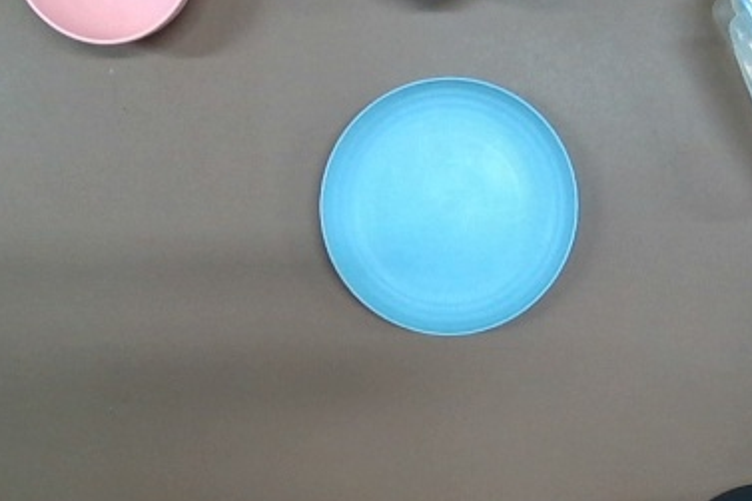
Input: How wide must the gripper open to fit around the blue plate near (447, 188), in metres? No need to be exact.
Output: 0.20m
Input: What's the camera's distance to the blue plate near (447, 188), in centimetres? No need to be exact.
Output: 62cm
